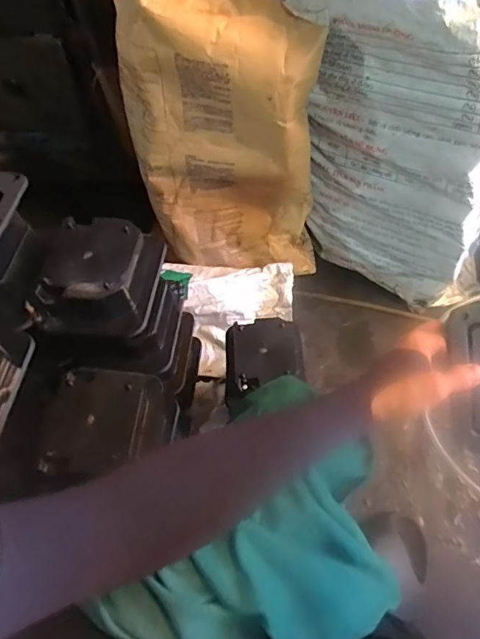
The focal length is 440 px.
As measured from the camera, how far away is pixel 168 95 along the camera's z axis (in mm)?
707

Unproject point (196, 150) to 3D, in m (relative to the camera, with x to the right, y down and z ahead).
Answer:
(-0.080, -0.319, 0.796)

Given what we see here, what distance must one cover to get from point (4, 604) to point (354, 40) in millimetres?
733

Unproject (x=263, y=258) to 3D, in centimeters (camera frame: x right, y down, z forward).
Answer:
(5.7, -14.4, 98.9)

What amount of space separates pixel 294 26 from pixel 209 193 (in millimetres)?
371

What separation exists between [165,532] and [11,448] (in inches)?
11.96

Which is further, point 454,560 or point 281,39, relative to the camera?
point 454,560

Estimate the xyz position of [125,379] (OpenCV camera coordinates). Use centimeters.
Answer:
(-14.4, 6.9, 62.3)

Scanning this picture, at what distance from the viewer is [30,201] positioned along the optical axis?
50.87 inches

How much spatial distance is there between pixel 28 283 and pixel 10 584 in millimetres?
330

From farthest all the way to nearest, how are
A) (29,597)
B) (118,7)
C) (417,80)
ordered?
1. (118,7)
2. (417,80)
3. (29,597)

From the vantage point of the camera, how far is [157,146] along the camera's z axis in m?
0.807

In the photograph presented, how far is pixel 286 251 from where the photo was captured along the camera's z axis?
3.249 ft

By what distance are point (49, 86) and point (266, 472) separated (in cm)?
126.0

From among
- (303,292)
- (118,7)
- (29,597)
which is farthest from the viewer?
(303,292)

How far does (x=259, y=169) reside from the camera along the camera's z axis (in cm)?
80.5

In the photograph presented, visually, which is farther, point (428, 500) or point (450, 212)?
point (428, 500)

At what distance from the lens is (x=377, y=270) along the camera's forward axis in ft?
3.294

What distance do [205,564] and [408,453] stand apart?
56.7cm

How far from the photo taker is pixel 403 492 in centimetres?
85.5

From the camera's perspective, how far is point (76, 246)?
22.46 inches

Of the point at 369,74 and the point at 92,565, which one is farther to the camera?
the point at 369,74

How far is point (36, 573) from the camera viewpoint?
354mm
